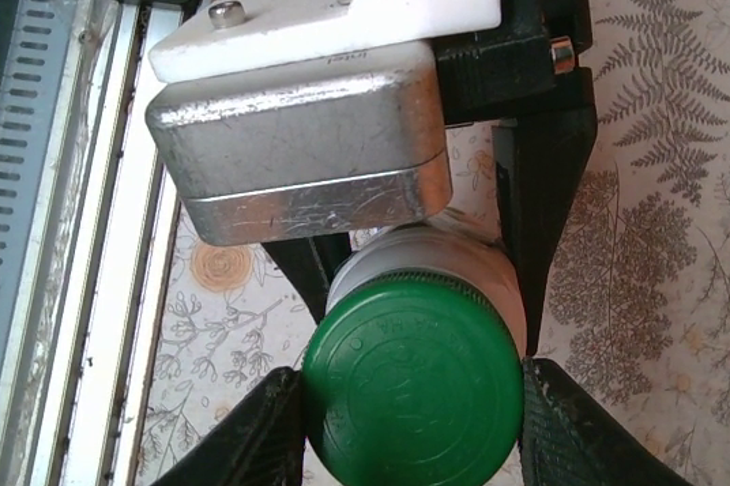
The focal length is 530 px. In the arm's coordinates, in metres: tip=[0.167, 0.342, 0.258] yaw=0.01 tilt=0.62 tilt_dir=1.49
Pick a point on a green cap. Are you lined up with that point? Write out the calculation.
Green cap: at (413, 380)
Going straight down, the gripper lands at: (409, 389)
Offset right in the picture: about 0.000 m
Offset up in the picture: about 0.002 m
Picture right, in the arm's axes = (cos(yaw), sin(yaw)) = (cos(0.01), sin(0.01)) = (1.000, 0.010)
Picture up, in the arm's axes = (-sin(yaw), cos(yaw)) = (-0.010, 1.000)
Move = offset right * picture right + offset up * picture up = 0.000 * (1.000, 0.010) + 0.002 * (-0.010, 1.000) = (0.000, 0.002) m
Goal = tip + move = (0.167, 0.342) + (0.000, 0.002) = (0.167, 0.344) m
Length of the move = sqrt(0.000^2 + 0.002^2) = 0.002 m
Lined up (within 0.02 m)? 0.002 < 0.02, so yes
